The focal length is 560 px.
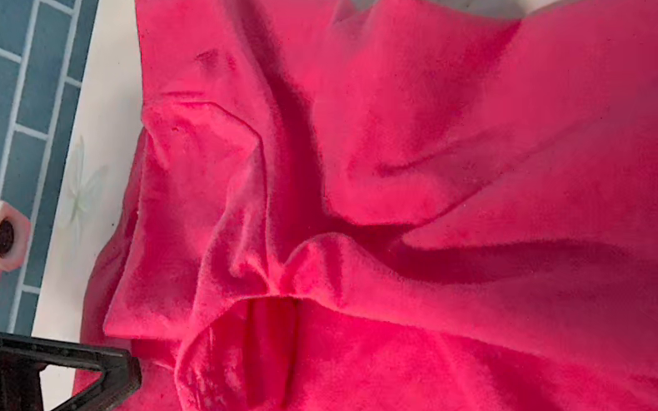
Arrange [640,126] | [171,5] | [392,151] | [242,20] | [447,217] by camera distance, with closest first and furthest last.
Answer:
1. [640,126]
2. [447,217]
3. [392,151]
4. [242,20]
5. [171,5]

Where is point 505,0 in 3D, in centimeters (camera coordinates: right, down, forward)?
(5.4, -5.9, 20.7)

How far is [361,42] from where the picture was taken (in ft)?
0.667

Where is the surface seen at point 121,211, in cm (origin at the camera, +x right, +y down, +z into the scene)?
(-15.4, 0.5, 39.8)

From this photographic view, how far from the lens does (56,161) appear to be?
0.580 m

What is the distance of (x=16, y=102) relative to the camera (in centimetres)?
55.3

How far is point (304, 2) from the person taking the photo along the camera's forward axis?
26.9 centimetres

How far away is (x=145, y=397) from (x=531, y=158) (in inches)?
9.38

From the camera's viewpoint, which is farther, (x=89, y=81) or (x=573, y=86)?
(x=89, y=81)

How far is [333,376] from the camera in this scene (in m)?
0.208

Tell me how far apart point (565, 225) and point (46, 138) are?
556 mm

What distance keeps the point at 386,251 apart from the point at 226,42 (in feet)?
0.521

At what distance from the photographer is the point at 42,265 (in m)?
0.561

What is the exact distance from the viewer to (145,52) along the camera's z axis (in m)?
0.351

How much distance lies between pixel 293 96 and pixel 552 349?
0.482 feet

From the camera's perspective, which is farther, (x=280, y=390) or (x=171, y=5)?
(x=171, y=5)

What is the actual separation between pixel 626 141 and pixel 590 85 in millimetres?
26

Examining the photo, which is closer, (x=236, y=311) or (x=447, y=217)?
(x=447, y=217)

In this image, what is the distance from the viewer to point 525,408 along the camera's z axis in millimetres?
156

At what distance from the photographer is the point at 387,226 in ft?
0.633

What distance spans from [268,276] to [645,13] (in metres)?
0.123

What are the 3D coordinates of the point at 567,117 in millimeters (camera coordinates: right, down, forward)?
(63, -21, 176)

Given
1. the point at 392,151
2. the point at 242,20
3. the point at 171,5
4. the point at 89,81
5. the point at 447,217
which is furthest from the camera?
the point at 89,81
